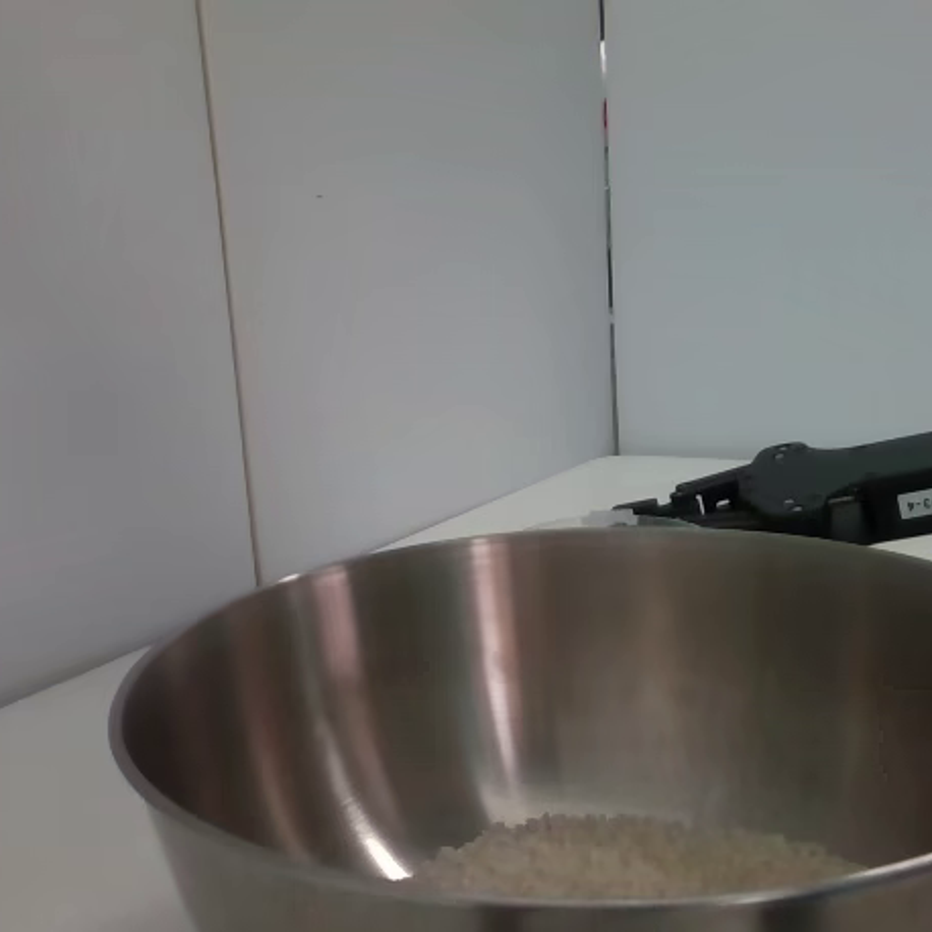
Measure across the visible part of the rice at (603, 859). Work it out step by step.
Physical size ≈ 11.1 cm
Edges: (434, 859), (841, 859)
Size in pixels = 841 − 434 = 407 px
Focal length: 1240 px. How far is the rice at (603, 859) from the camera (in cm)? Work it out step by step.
Depth = focal length × physical size ÷ size in pixels = 1240 × 11.1 ÷ 407 = 33.8 cm
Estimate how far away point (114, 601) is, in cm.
57.8
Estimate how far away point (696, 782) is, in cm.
36.6
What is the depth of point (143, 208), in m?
0.57
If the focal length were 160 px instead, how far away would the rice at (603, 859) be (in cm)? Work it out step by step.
Depth = focal length × physical size ÷ size in pixels = 160 × 11.1 ÷ 407 = 4.4 cm
